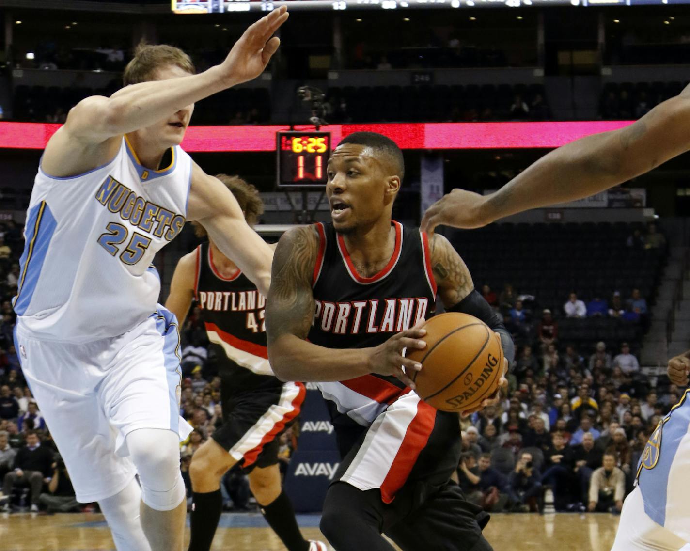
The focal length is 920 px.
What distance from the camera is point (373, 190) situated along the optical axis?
3391mm

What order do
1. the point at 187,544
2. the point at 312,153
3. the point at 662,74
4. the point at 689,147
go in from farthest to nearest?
the point at 662,74
the point at 312,153
the point at 187,544
the point at 689,147

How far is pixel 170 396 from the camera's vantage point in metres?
3.73

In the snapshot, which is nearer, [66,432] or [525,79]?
[66,432]

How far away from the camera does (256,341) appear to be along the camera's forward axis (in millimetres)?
5664

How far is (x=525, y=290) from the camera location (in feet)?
59.8

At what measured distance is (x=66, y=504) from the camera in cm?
1018

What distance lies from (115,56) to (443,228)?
940 cm

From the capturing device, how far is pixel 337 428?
367 centimetres

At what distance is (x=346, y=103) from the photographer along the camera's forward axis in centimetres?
2069

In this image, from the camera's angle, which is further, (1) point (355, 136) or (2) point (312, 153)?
(2) point (312, 153)

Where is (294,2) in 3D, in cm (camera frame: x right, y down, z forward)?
(-95, -514, 1736)

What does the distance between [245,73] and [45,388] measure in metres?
1.61

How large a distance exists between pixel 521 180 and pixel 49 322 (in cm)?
223

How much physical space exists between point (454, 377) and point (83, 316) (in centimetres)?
158

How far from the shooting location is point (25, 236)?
373 cm

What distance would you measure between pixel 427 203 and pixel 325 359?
17.6m

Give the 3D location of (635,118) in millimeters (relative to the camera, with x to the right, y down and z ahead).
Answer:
(5833, -3143, 18516)

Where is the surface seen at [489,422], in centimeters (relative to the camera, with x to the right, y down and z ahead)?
(174, 178, 1116)

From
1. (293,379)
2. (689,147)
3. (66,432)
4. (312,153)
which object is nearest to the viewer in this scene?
(689,147)

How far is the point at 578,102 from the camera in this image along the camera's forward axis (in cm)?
2116

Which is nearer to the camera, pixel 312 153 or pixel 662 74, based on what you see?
pixel 312 153

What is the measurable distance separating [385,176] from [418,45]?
2194 cm
